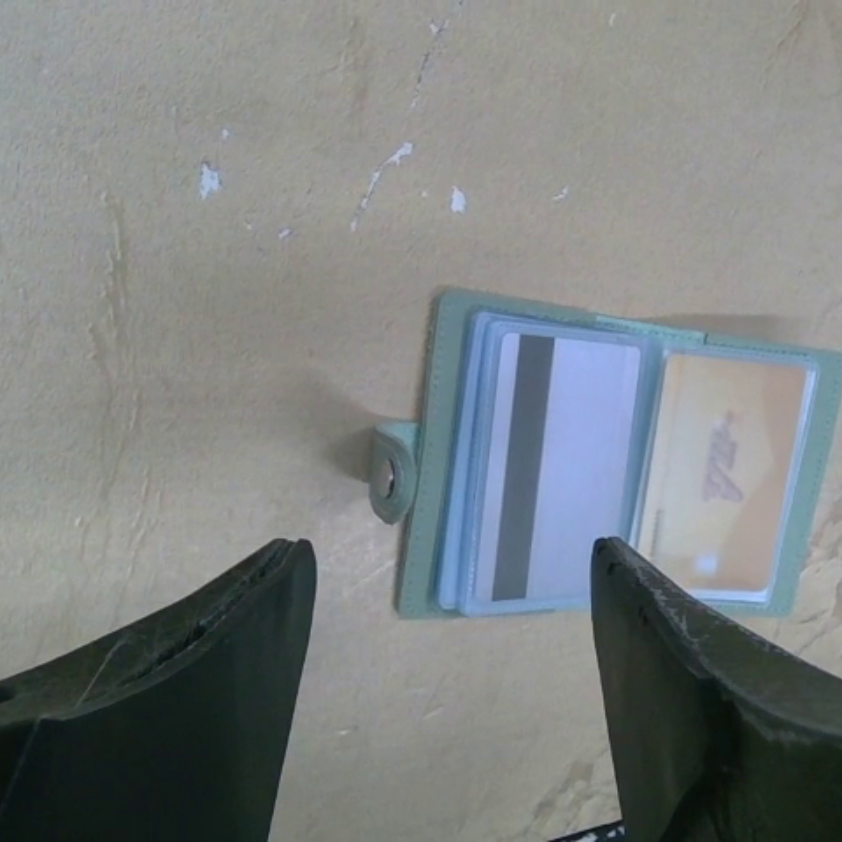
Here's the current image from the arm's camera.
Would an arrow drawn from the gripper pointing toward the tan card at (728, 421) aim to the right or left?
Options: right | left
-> right
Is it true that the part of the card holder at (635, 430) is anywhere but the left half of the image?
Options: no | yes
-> yes
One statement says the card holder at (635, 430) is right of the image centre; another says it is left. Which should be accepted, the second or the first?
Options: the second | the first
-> the first
